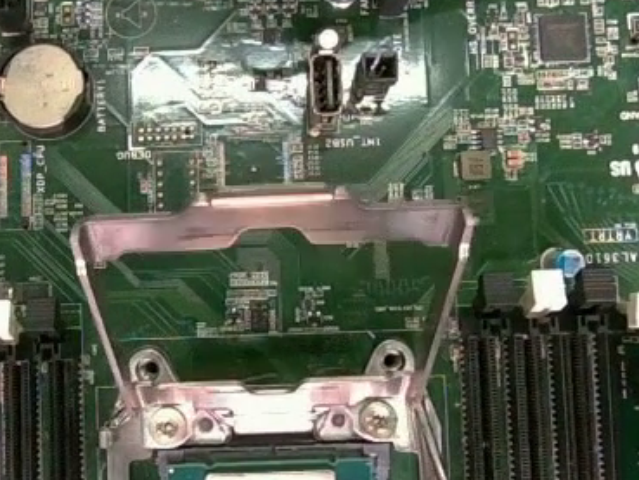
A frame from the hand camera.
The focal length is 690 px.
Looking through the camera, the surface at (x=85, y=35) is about 0.162 metres away.
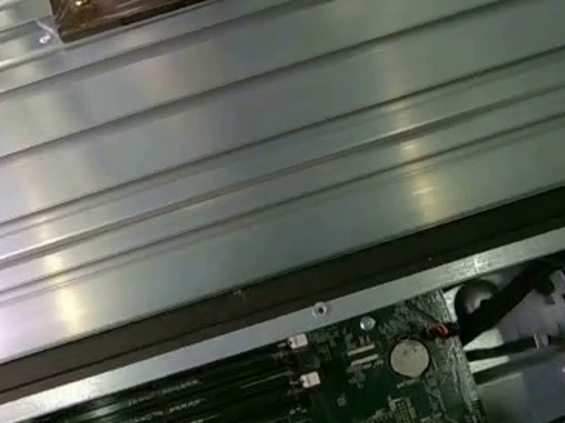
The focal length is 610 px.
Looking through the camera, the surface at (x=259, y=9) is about 0.393 metres away.
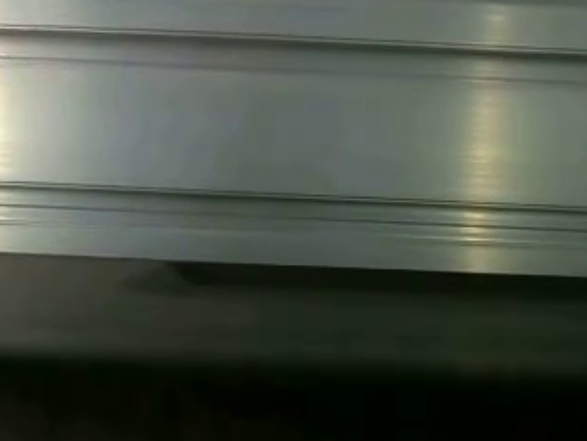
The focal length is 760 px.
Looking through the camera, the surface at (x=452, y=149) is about 0.211 metres away.
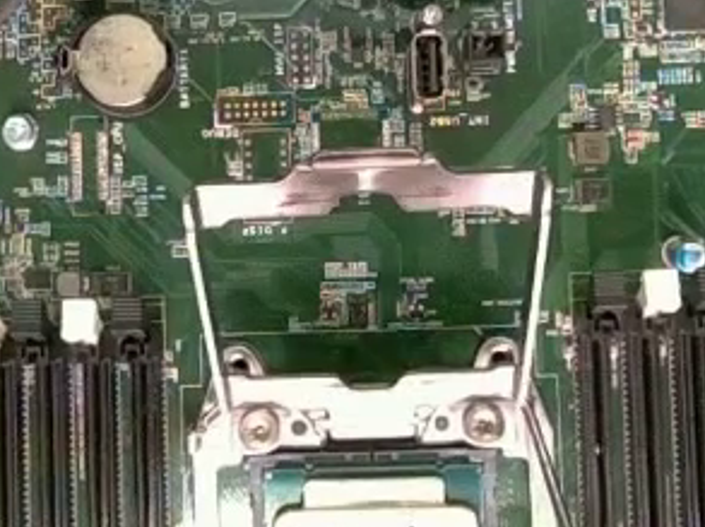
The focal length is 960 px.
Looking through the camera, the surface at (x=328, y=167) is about 0.202 metres away.
